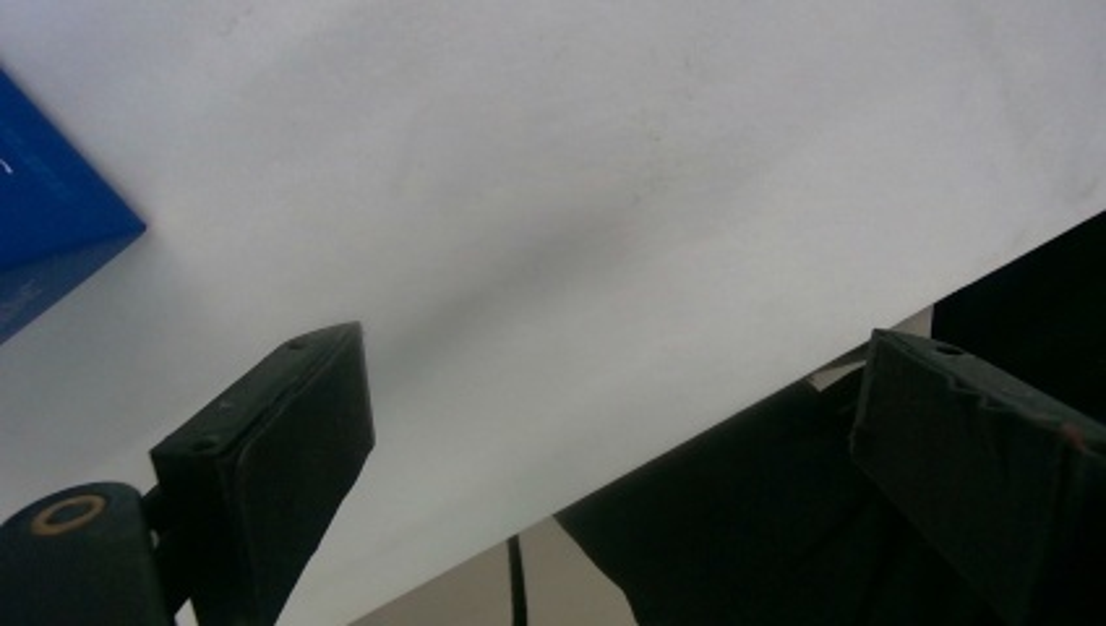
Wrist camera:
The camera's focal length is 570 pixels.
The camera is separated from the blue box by 12.4 centimetres.
